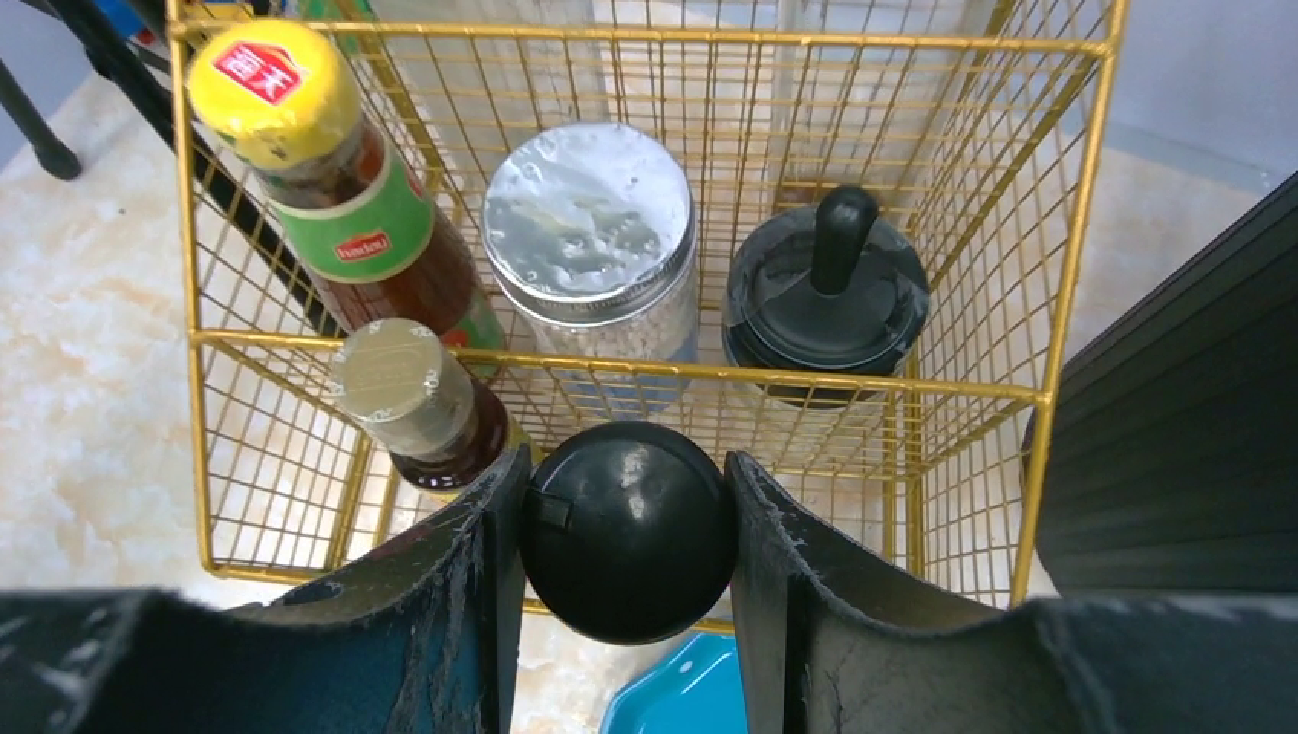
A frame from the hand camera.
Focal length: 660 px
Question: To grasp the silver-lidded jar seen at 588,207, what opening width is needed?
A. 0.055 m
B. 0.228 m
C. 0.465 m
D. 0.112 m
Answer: A

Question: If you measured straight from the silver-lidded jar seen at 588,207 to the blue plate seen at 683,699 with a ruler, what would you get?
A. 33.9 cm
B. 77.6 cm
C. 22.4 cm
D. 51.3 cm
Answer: C

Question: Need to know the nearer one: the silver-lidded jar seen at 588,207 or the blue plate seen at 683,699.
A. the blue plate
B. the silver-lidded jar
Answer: B

